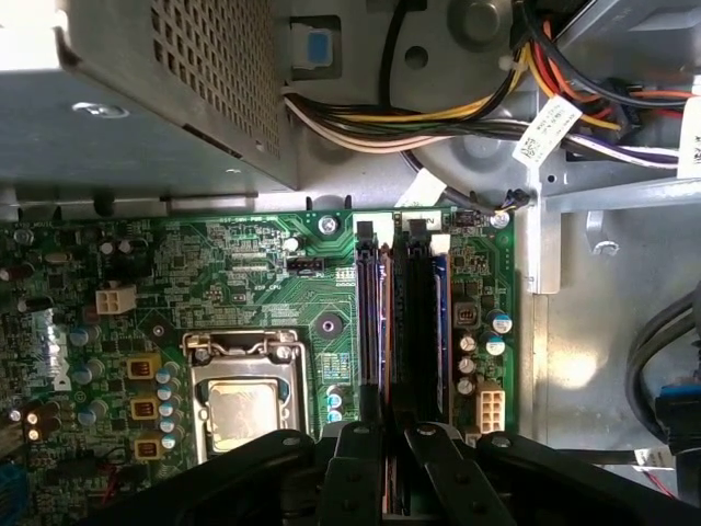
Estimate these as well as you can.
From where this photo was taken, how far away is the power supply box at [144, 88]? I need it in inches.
Roughly 2.1 inches.
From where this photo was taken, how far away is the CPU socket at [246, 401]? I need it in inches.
Roughly 7.4 inches.
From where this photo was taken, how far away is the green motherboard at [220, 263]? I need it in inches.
Roughly 7.3 inches.
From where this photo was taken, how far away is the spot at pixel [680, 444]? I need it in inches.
Roughly 6.9 inches.
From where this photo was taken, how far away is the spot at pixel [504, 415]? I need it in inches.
Roughly 7.1 inches.
